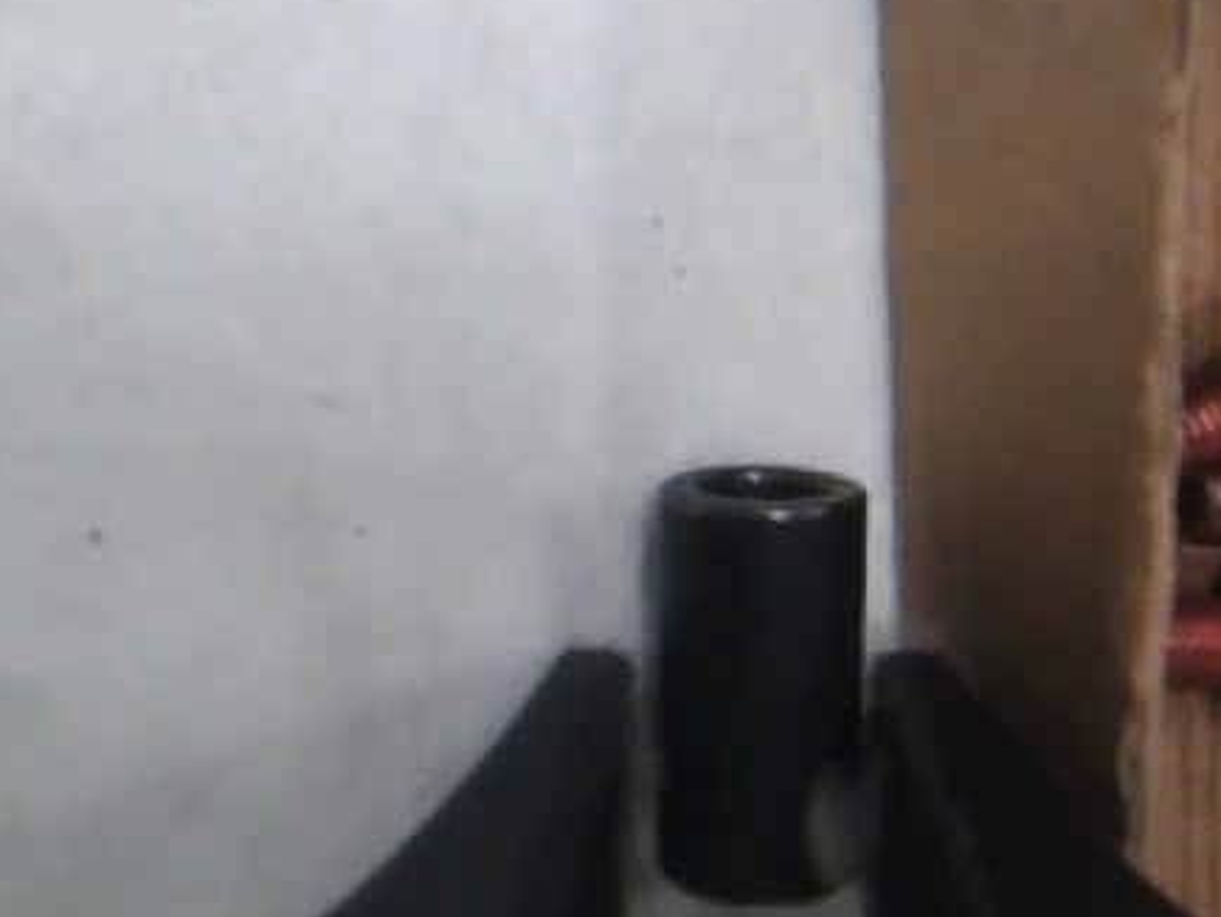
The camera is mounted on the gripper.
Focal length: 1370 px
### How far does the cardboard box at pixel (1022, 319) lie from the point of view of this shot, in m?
Approximately 0.10 m.

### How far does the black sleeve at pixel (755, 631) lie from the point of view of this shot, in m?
Approximately 0.10 m.

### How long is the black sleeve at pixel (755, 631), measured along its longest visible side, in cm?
Approximately 3 cm.

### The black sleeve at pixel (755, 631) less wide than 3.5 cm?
yes

